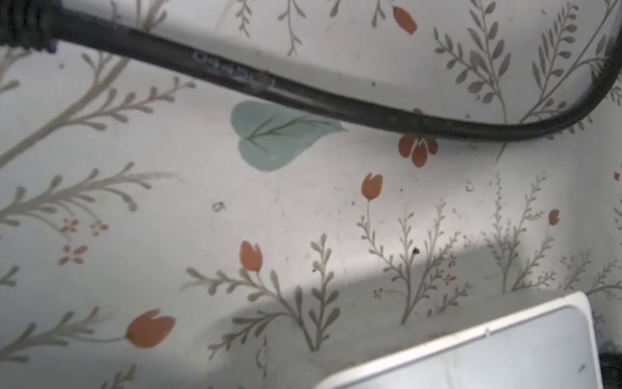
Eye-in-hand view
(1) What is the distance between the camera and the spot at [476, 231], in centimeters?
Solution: Approx. 14.1 cm.
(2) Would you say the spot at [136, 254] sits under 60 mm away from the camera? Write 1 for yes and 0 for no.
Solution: 0
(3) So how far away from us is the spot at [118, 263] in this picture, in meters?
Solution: Approx. 0.097 m.
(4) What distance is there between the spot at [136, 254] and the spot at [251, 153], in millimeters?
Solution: Approx. 36 mm.
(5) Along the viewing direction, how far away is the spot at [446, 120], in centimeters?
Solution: Approx. 12.4 cm.
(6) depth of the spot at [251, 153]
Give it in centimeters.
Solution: Approx. 11.3 cm.
